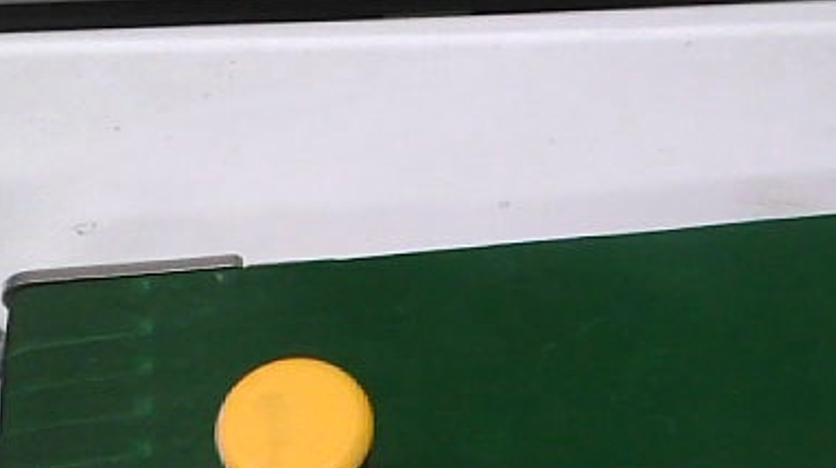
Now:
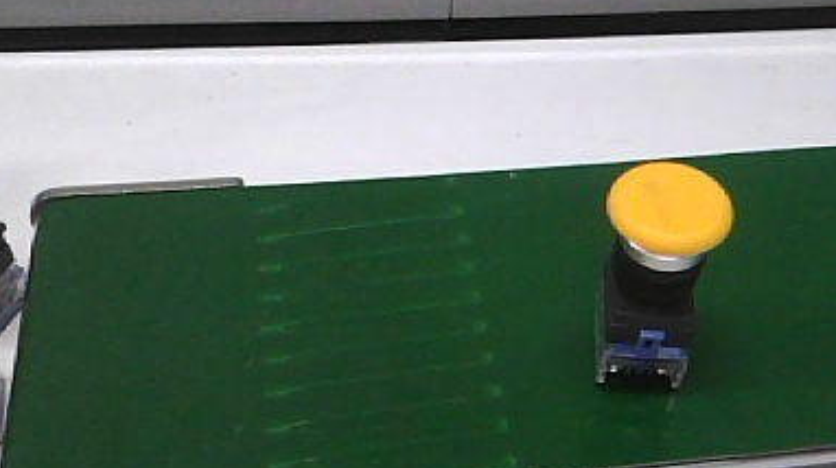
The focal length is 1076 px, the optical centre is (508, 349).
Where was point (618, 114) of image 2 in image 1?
[665, 113]
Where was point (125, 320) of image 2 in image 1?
[111, 447]
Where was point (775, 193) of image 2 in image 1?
out of view
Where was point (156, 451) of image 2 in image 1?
out of view
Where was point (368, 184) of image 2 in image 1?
[382, 260]
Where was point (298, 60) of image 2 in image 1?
[306, 42]
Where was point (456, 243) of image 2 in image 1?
[480, 340]
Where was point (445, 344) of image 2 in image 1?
out of view
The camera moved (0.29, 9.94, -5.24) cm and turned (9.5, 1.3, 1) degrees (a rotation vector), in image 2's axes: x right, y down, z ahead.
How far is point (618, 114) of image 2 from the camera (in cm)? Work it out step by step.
Match in image 1: (665, 113)
Lens distortion: small
With the camera's turn undone = (665, 113) rotated by (-9.5, -1.3, -1) degrees = (634, 293)
Shift in y = 293 - 114 = 179 px
Pixels from centre = 293 - 349 = -56 px
Depth = (focal length × move down - pixels from centre × move ahead) / shift = (1076 × 9.94 - (-56) × (-5.24)) / 179 = (10695.44 - 293.44) / 179 = 10402 / 179 = 58.1 cm
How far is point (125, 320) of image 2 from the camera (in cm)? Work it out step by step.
Match in image 1: (111, 447)
Lens distortion: small
With the camera's turn undone = (111, 447) rotated by (-9.5, -1.3, -1) degrees = (74, 641)
Shift in y = 641 - 320 = 321 px
Pixels from centre = 641 - 349 = 292 px
Depth = (focal length × move down - pixels from centre × move ahead) / shift = (1076 × 9.94 - 292 × (-5.24)) / 321 = (10695.44 - (-1530.08)) / 321 = 12225.52 / 321 = 38.1 cm
